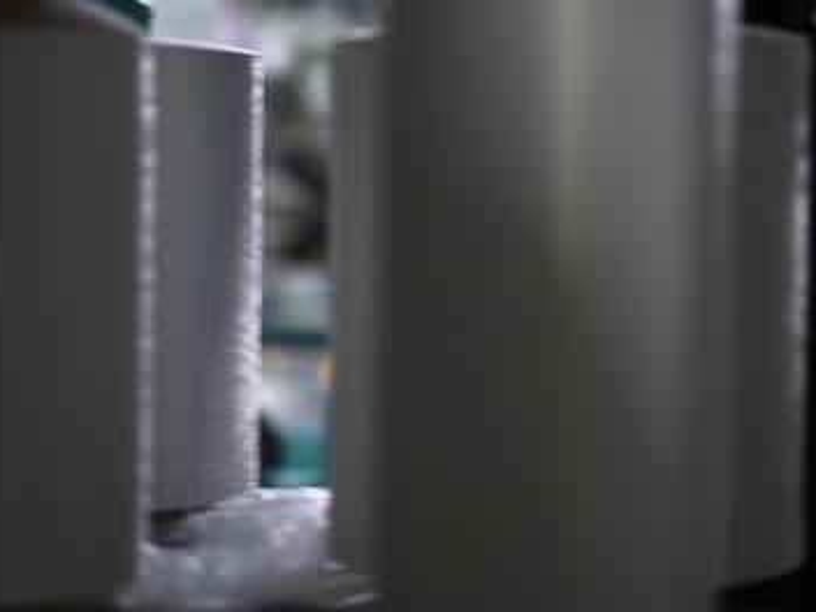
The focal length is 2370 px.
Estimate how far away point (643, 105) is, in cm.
63.6
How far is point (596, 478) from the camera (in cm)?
63.9
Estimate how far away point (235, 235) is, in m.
0.775
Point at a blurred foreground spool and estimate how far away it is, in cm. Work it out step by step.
Location: (770, 307)
Edges: (766, 576), (775, 33)
Size in pixels = √((775 − 766)² + (576 − 33)²) = 543 px
Physical size ≈ 16.3 cm
Distance = focal length × physical size / size in pixels = 2370 × 16.3 / 543 = 71.1 cm
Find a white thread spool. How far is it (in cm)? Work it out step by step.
Location: (205, 277)
Edges: (205, 504), (209, 49)
Size in pixels = √((209 − 205)² + (504 − 49)²) = 455 px
Physical size ≈ 14.7 cm
Distance = focal length × physical size / size in pixels = 2370 × 14.7 / 455 = 76.6 cm
